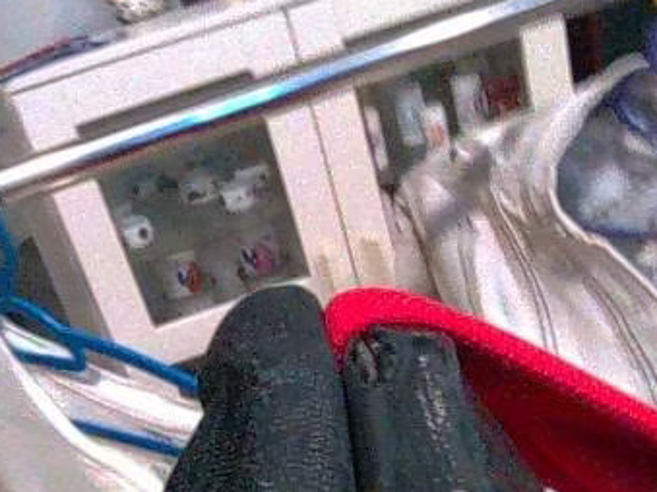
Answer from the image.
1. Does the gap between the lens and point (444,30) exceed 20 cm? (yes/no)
Yes
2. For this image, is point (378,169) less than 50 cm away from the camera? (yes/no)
No
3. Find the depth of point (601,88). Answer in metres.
Around 0.435 m
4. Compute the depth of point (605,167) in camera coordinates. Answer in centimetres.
Around 46.2 cm
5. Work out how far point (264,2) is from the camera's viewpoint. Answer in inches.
Around 36.6 in
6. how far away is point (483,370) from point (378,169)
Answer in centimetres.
Around 101.2 cm
